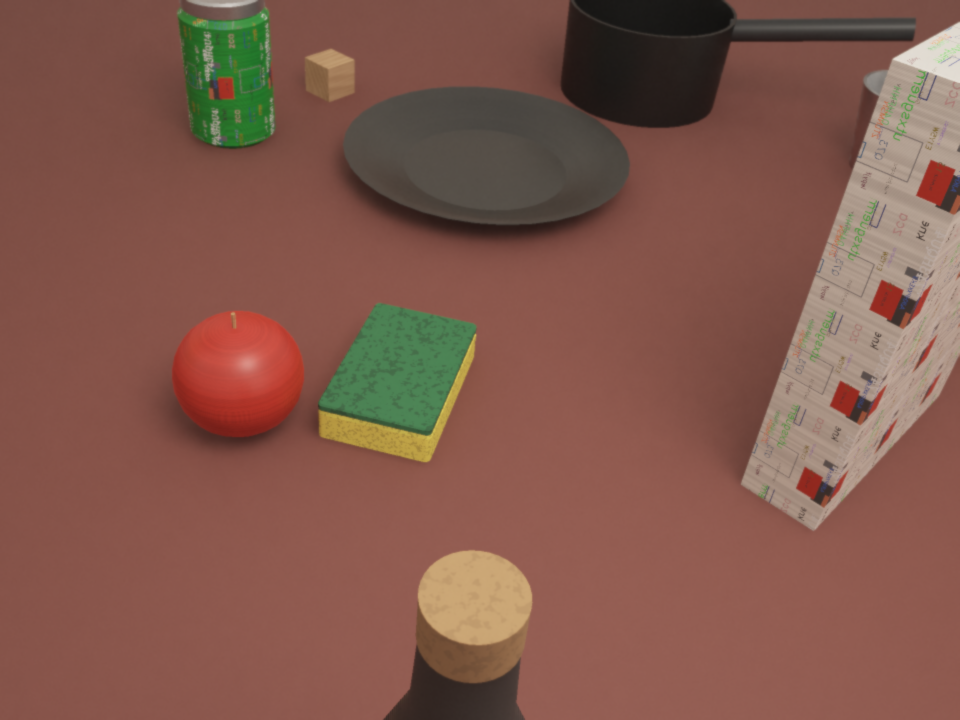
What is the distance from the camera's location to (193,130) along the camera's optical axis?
90.1 centimetres

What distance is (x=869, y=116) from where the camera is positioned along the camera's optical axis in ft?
3.017

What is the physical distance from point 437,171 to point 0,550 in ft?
1.634

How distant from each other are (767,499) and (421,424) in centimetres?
21.8

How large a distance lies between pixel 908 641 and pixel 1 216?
715 millimetres

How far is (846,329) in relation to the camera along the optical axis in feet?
1.709

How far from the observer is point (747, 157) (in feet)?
3.178

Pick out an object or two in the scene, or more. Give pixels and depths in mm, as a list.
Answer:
- pot (676, 65): 960 mm
- plate (486, 155): 921 mm

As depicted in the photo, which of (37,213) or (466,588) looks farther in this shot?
(37,213)

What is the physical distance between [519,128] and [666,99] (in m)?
0.152

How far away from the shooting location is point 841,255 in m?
0.504

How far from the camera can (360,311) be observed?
72.9 cm

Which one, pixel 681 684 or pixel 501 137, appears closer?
pixel 681 684

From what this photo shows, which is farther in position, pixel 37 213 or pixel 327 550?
pixel 37 213

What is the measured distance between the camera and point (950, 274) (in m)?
0.518

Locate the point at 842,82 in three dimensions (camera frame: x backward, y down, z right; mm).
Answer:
(-1131, -317, 414)

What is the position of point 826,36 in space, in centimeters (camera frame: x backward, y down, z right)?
(-96.7, -31.6, 33.9)

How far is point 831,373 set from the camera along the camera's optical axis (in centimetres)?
53.9
